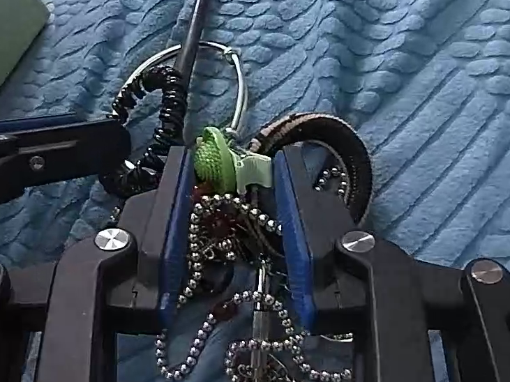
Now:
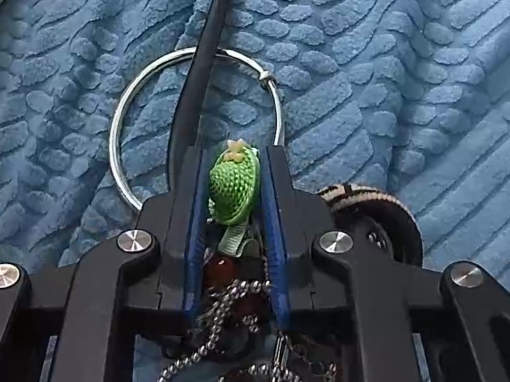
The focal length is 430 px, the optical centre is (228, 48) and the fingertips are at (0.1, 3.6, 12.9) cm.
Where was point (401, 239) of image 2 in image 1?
[350, 157]
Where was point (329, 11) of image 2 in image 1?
[285, 2]
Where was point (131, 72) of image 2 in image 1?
[128, 73]
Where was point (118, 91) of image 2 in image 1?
[118, 89]
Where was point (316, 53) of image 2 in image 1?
[275, 33]
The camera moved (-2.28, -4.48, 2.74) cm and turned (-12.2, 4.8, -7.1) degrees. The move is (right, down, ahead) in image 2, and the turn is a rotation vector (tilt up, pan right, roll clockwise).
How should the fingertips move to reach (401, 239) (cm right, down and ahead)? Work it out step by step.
In image 1: (350, 157)
Lens distortion: too large to triangulate
Depth ≈ 10.9 cm
Right of the camera ≈ 5.0 cm
Down from the camera ≈ 5.6 cm
From the fingertips = (right, down, depth) - fingertips = (5.0, 5.6, 10.9) - (0.1, 3.6, 12.9) = (4.9, 2.0, -2.0) cm
Between the fingers? maybe
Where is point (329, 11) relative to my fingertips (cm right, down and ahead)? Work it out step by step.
In image 1: (285, 2)
Lens distortion: small
Corrected for the turn = (285, 2) rotated by (12.2, -4.8, 7.1) degrees = (262, -88)
Parallax in y = -88 - 11 = -99 px
Pixels from centre = -88 - 48 = -136 px
Depth = (focal length · move down - pixels from centre · move ahead) / parallax = (430 · (-4.48) - (-136) · 2.74) / (-99) = (-1926.4 - (-372.64)) / (-99) = -1553.76 / (-99) = 15.7 cm
Right of the camera = (x - centre x) · depth / focal length = (329 - 228) · 15.7 / 430 = 3.7 cm
Down from the camera = (y - centre y) · depth / focal length = (11 - 48) · 15.7 / 430 = -1.4 cm
From the fingertips = (right, down, depth) - fingertips = (3.7, -1.4, 15.7) - (0.1, 3.6, 12.9) = (3.6, -5.0, 2.8) cm
Between the fingers? no
